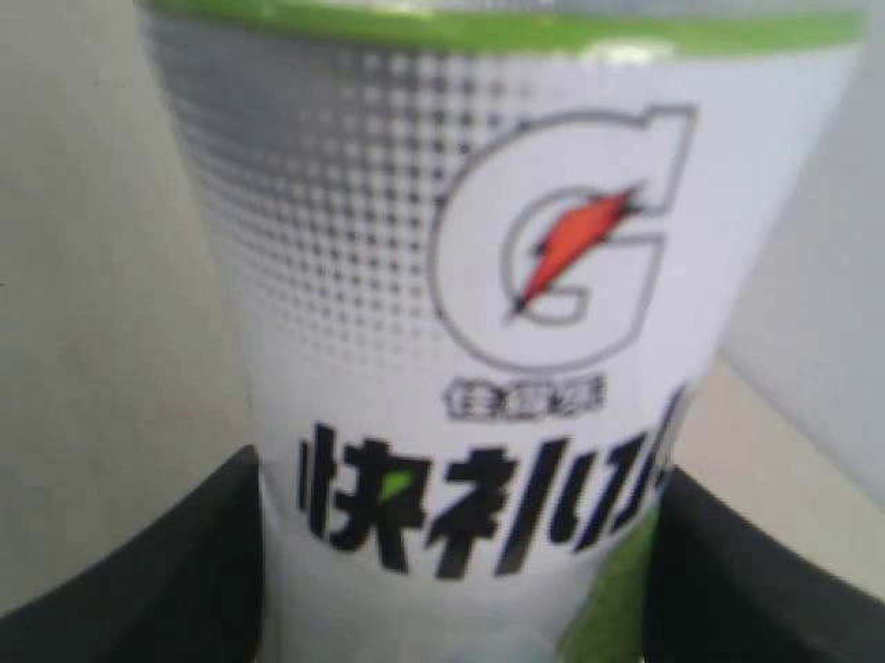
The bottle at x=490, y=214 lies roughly 0.08 metres from the fingertips.
